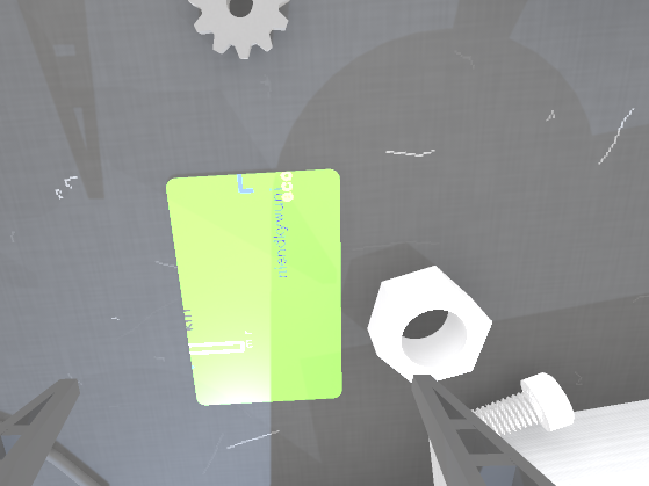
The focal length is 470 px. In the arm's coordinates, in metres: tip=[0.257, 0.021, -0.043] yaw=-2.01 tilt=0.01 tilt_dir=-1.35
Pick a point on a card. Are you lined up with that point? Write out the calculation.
Card: pixel (260, 283)
Where the gripper would land: (250, 322)
Error right in the image ≈ 0.004 m
Error up in the image ≈ 0.015 m
Image right, in the arm's axes = (cos(yaw), sin(yaw)) = (cos(-2.01), sin(-2.01)) = (-0.425, -0.905)
Image up, in the arm's axes = (-sin(yaw), cos(yaw)) = (0.905, -0.425)
Move = error right * image right + error up * image up = 0.004 * (-0.425, -0.905) + 0.015 * (0.905, -0.425) = (0.012, -0.010) m
Goal = tip + move = (0.257, 0.021) + (0.012, -0.010) = (0.269, 0.011) m
Length of the move = sqrt(0.012^2 + (-0.010)^2) = 0.016 m
Lined up (within 0.02 m)? 0.016 < 0.02, so yes
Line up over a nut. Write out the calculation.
Nut: pixel (438, 347)
Where the gripper would land: (250, 322)
Error right in the image ≈ 0.064 m
Error up in the image ≈ -0.006 m
Image right, in the arm's axes = (cos(yaw), sin(yaw)) = (cos(-2.01), sin(-2.01)) = (-0.425, -0.905)
Image up, in the arm's axes = (-sin(yaw), cos(yaw)) = (0.905, -0.425)
Move = error right * image right + error up * image up = 0.064 * (-0.425, -0.905) + (-0.006) * (0.905, -0.425) = (-0.033, -0.055) m
Goal = tip + move = (0.257, 0.021) + (-0.033, -0.055) = (0.224, -0.034) m
Length of the move = sqrt((-0.033)^2 + (-0.055)^2) = 0.064 m
Already lined up (within 0.02 m)? 0.064 >= 0.02, so no
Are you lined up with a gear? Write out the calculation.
Gear: pixel (245, 27)
Where the gripper would land: (250, 322)
Error right in the image ≈ 0.002 m
Error up in the image ≈ 0.093 m
Image right, in the arm's axes = (cos(yaw), sin(yaw)) = (cos(-2.01), sin(-2.01)) = (-0.425, -0.905)
Image up, in the arm's axes = (-sin(yaw), cos(yaw)) = (0.905, -0.425)
Move = error right * image right + error up * image up = 0.002 * (-0.425, -0.905) + 0.093 * (0.905, -0.425) = (0.083, -0.041) m
Goal = tip + move = (0.257, 0.021) + (0.083, -0.041) = (0.340, -0.020) m
Length of the move = sqrt(0.083^2 + (-0.041)^2) = 0.093 m
Lined up (within 0.02 m)? 0.093 >= 0.02, so no
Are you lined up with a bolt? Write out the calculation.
Bolt: pixel (529, 407)
Where the gripper would land: (250, 322)
Error right in the image ≈ 0.096 m
Error up in the image ≈ -0.029 m
Image right, in the arm's axes = (cos(yaw), sin(yaw)) = (cos(-2.01), sin(-2.01)) = (-0.425, -0.905)
Image up, in the arm's axes = (-sin(yaw), cos(yaw)) = (0.905, -0.425)
Move = error right * image right + error up * image up = 0.096 * (-0.425, -0.905) + (-0.029) * (0.905, -0.425) = (-0.067, -0.075) m
Goal = tip + move = (0.257, 0.021) + (-0.067, -0.075) = (0.190, -0.054) m
Length of the move = sqrt((-0.067)^2 + (-0.075)^2) = 0.101 m
Lined up (within 0.02 m)? 0.101 >= 0.02, so no
